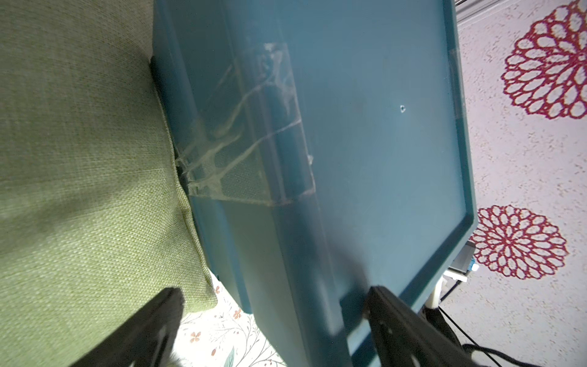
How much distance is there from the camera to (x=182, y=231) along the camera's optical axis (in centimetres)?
19.1

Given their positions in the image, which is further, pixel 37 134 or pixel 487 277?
pixel 487 277

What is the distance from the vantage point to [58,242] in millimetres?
111

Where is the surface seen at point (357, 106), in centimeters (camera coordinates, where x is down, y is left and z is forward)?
(-3.1, -3.5, 9.1)

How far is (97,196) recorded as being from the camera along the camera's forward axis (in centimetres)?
12.4

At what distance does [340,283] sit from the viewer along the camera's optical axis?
0.08 meters

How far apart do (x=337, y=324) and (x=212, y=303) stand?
0.18m

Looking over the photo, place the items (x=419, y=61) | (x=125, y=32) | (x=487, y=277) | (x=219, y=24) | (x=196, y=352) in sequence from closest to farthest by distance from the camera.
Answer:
(x=219, y=24)
(x=419, y=61)
(x=125, y=32)
(x=196, y=352)
(x=487, y=277)

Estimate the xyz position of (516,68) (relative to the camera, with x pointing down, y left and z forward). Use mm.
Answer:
(-242, -541, 467)

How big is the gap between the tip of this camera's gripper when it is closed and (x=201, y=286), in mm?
136

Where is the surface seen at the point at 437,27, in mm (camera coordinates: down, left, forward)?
(-99, -109, 140)

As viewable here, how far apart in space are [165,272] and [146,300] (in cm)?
2.1

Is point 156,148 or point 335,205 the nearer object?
point 335,205

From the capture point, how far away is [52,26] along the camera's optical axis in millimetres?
114

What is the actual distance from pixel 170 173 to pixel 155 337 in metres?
0.13

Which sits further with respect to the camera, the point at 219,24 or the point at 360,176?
the point at 360,176

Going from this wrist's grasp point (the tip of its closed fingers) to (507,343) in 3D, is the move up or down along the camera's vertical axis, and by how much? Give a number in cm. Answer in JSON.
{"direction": "down", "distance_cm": 34.4}

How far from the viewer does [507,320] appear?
0.53 m

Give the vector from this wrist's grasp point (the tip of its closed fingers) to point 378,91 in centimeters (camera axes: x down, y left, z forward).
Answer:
(-9.2, -4.9, 0.6)

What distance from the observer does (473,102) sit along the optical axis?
53.3 cm

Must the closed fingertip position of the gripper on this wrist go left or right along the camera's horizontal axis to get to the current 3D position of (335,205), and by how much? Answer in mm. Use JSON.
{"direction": "right", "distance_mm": 23}

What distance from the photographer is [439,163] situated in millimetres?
141

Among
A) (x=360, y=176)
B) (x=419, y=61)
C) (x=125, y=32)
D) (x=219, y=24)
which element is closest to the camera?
(x=219, y=24)

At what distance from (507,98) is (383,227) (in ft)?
2.14

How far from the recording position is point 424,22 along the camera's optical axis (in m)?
0.13

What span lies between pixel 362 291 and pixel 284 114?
0.08 metres

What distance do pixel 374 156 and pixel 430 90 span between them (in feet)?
0.26
